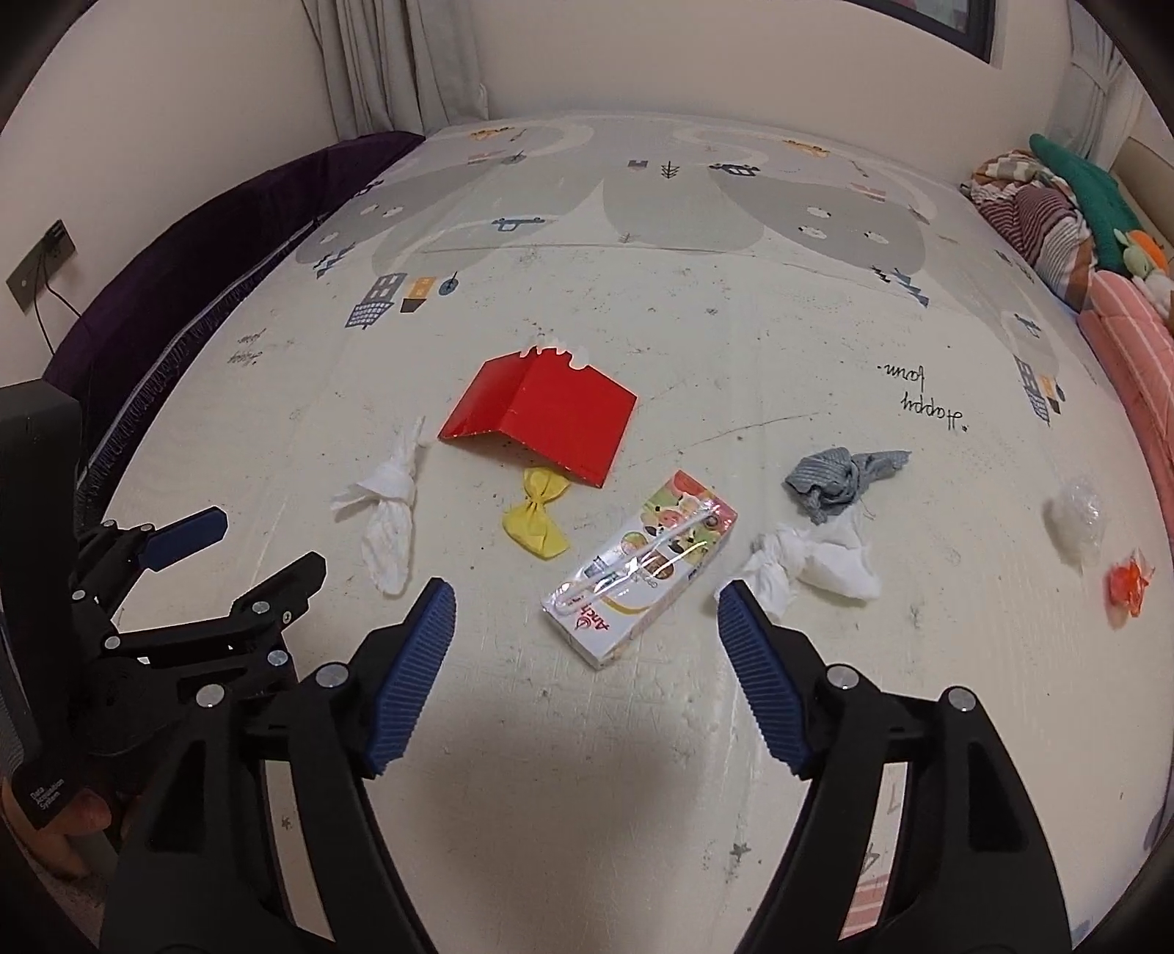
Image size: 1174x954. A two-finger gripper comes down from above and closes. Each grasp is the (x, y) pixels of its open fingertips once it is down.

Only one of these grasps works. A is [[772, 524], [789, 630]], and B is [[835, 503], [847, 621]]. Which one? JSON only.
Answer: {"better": "A", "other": "blocked"}

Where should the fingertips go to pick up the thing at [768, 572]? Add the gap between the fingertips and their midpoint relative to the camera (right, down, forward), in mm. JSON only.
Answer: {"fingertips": [[794, 521], [810, 606]], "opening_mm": 61, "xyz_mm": [144, 60, 273]}

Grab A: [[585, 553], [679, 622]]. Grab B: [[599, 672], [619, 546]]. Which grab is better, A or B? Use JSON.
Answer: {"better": "A", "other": "finger_hits_object"}

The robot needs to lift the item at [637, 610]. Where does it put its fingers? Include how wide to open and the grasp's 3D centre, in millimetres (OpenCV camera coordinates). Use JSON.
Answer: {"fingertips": [[581, 547], [711, 598]], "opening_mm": 89, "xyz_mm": [37, 63, 276]}

